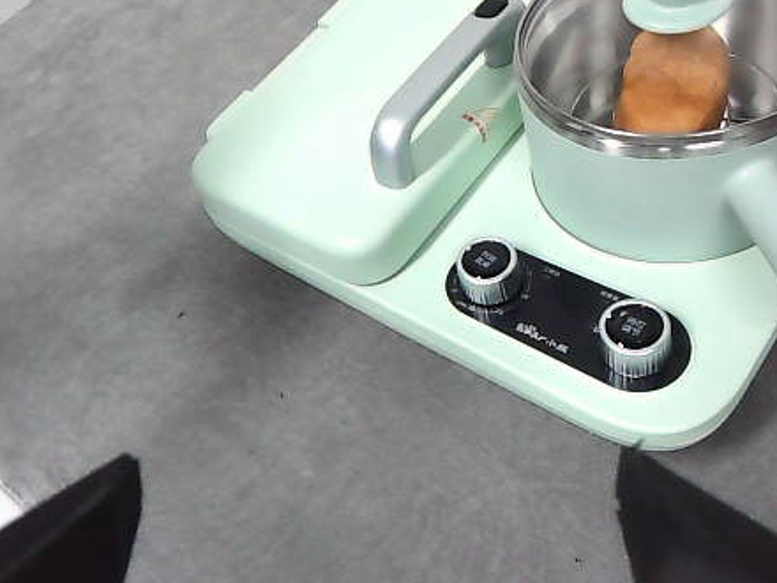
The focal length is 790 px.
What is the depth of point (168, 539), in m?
0.458
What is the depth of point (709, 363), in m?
0.379
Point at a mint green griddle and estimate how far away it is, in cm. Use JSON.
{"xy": [286, 184], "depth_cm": 47.7}
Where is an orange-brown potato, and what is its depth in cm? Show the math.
Position in the image: (675, 73)
Edges: (624, 80), (728, 80)
Apparent span = 728 − 624 = 104 px
True span ≈ 4.7 cm
Distance = focal length × true span ÷ apparent span = 790 × 4.7 ÷ 104 = 35.7 cm
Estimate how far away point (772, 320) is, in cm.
38.4
